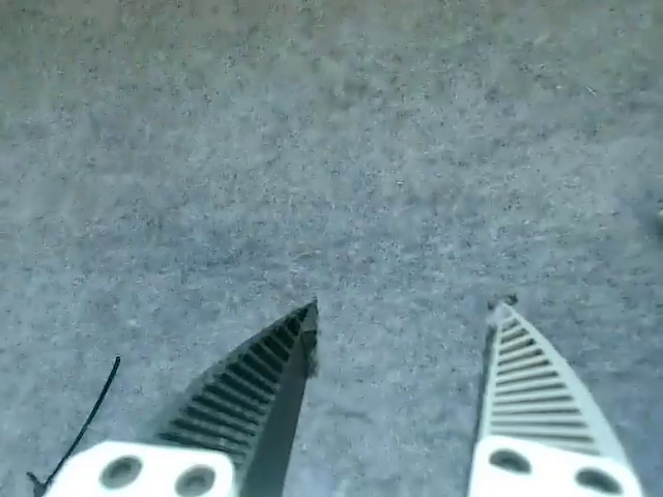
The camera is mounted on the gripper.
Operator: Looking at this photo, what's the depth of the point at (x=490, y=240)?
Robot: In this image, the depth of the point at (x=490, y=240) is roughly 214 mm.
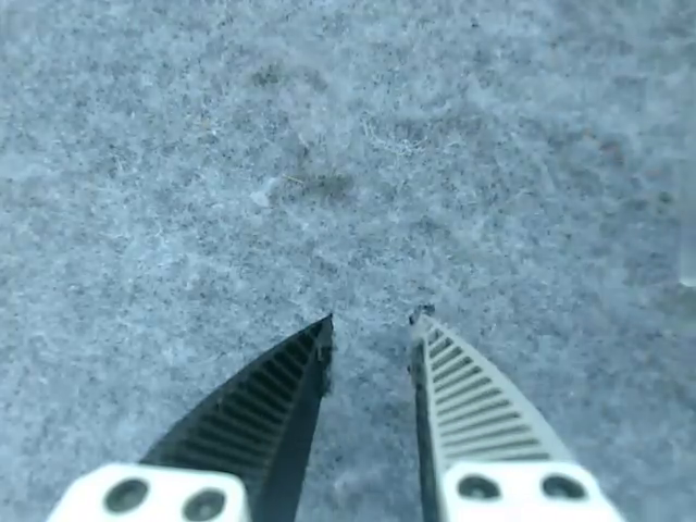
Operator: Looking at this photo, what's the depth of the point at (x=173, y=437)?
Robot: In this image, the depth of the point at (x=173, y=437) is roughly 88 mm.
